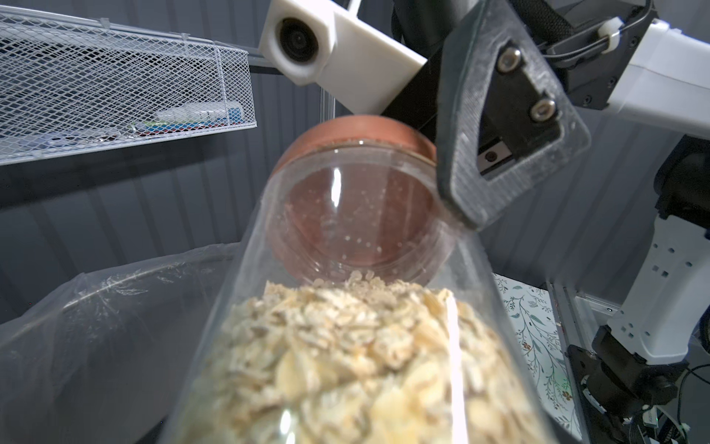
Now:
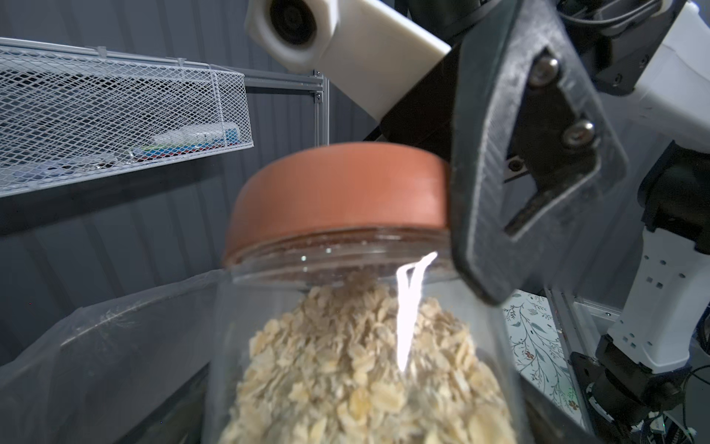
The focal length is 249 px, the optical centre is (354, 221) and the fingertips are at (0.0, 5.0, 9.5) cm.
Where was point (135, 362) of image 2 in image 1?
[136, 330]
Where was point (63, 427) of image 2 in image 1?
[67, 384]
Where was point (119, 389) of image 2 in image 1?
[120, 353]
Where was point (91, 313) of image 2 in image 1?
[93, 279]
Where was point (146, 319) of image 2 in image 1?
[146, 288]
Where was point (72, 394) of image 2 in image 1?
[75, 353]
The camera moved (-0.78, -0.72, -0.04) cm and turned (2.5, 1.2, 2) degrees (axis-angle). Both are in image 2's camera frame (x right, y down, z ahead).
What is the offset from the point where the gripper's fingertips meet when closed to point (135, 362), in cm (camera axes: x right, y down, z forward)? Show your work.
Same point in image 1: (136, 330)
Lens distortion: small
Without the rotation = (136, 330) rotated by (-2.5, -1.2, -2) degrees = (126, 353)
Parallax in x = 126 - 135 = -9 px, too small to triangulate
Estimated depth ≈ 20.1 cm
Right of the camera ≈ -17.8 cm
Down from the camera ≈ 10.7 cm
From the fingertips = (right, down, depth) - fingertips = (-17.8, 10.7, 20.1) - (0.0, 5.0, 9.5) = (-17.8, 5.7, 10.6) cm
Between the fingers? no
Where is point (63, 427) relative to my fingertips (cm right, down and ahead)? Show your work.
Same point in image 1: (67, 384)
Lens distortion: small
Without the rotation = (67, 384) rotated by (-2.5, -1.2, -2) degrees = (51, 415)
Parallax in x = 51 - 63 = -12 px
Pixels from centre = 51 - 354 = -303 px
Depth = (focal length * move right - pixels from centre * move ahead) / parallax = (249 * (-0.78) - (-303) * (-0.04)) / (-12) = (-194.22 - 12.12) / (-12) = -206.34 / (-12) = 17.2 cm
Right of the camera ≈ -20.2 cm
Down from the camera ≈ 13.4 cm
From the fingertips = (right, down, depth) - fingertips = (-20.2, 13.4, 17.2) - (0.0, 5.0, 9.5) = (-20.2, 8.4, 7.7) cm
Between the fingers? no
